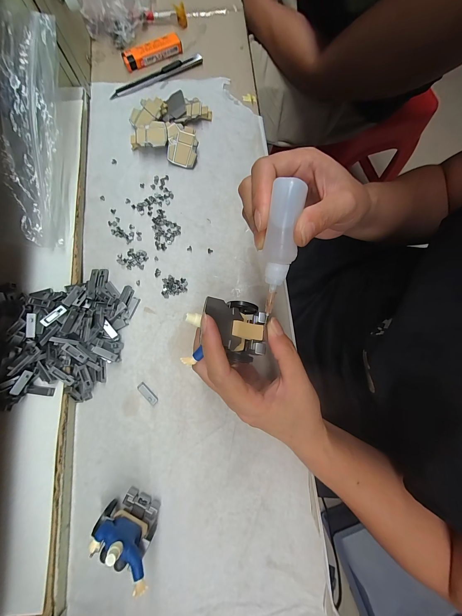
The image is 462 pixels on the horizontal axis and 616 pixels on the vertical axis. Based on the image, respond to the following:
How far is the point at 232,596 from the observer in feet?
0.717

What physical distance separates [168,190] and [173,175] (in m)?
0.022

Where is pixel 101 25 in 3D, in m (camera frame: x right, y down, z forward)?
(-0.168, -0.367, 0.321)

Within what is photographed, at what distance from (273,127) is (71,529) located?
668 millimetres

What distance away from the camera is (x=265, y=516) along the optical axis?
0.231 meters

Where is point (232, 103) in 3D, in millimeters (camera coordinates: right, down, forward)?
(2, -267, 322)

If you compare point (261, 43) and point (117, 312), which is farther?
point (261, 43)

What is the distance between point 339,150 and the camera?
26.56 inches

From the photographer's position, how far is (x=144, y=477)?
23.8cm

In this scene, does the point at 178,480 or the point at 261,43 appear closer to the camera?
the point at 178,480

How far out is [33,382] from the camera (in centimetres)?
23.6

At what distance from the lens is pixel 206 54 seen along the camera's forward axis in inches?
13.32

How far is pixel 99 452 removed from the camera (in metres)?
0.241

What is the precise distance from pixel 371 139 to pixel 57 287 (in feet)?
2.623

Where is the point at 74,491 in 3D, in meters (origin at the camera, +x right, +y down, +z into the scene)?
(-0.147, 0.174, 0.233)

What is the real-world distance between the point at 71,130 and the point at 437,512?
49.5cm

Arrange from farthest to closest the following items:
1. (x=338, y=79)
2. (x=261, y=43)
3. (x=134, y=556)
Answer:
(x=261, y=43) → (x=338, y=79) → (x=134, y=556)

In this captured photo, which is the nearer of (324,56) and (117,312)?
(117,312)

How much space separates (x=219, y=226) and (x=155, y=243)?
7.6 cm

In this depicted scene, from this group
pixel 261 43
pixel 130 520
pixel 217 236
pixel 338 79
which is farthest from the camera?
pixel 261 43

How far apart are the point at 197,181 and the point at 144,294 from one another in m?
0.152

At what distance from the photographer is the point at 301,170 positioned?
0.545ft

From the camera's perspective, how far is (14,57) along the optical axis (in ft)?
0.722
